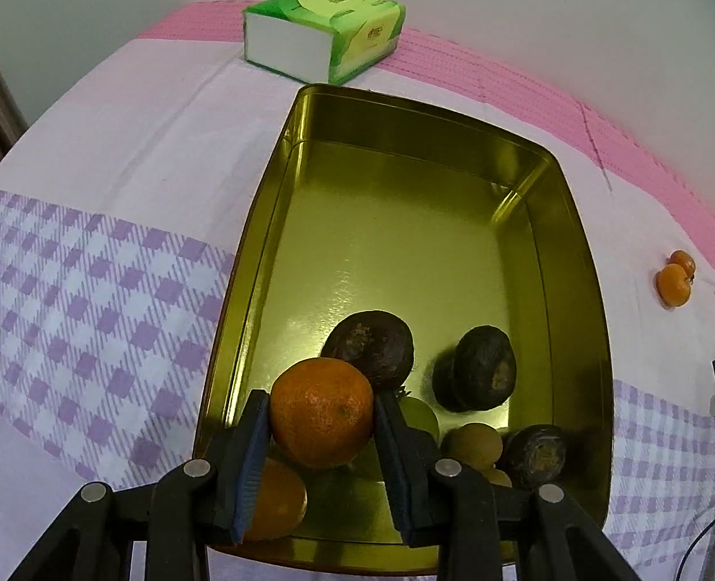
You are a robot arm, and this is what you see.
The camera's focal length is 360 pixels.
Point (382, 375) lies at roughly 13.7 centimeters from the camera.
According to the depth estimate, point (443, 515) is 6.5 centimeters from the camera.
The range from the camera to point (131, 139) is 20.5 centimeters.
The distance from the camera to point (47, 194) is 17.3 centimeters.
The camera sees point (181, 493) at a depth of 6.1 centimeters.
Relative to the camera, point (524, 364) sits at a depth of 18.2 centimeters.
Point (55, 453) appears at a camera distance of 11.3 centimeters.
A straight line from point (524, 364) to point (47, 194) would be 33.1 centimeters long.
